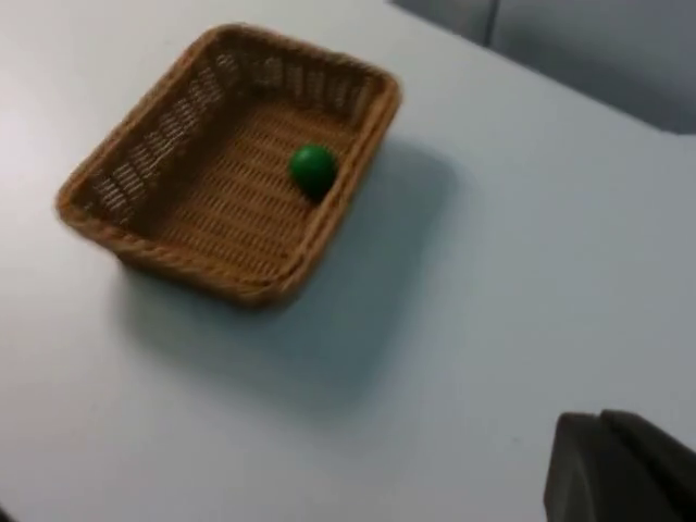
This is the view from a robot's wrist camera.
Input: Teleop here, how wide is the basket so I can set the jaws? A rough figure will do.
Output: Close to 20 cm.
